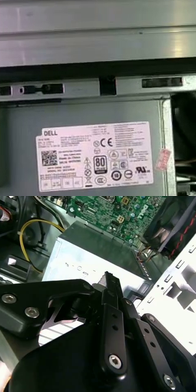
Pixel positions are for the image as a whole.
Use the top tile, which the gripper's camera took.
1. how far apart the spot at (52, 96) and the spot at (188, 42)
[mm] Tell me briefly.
About 242 millimetres apart.
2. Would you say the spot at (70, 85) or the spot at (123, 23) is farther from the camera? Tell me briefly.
The spot at (123, 23) is the more distant one.
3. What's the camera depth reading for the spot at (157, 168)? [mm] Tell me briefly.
It's roughly 227 millimetres from the lens.
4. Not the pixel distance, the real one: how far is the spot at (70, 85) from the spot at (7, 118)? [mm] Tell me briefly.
Best guess: 47 millimetres.
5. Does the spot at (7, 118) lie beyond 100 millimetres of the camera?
yes
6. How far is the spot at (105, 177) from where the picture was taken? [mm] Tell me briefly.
Somewhere near 223 millimetres.
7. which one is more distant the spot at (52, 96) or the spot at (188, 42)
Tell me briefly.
It's the spot at (188, 42).
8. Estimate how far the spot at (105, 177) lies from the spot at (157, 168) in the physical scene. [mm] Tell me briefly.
Somewhere around 35 millimetres.
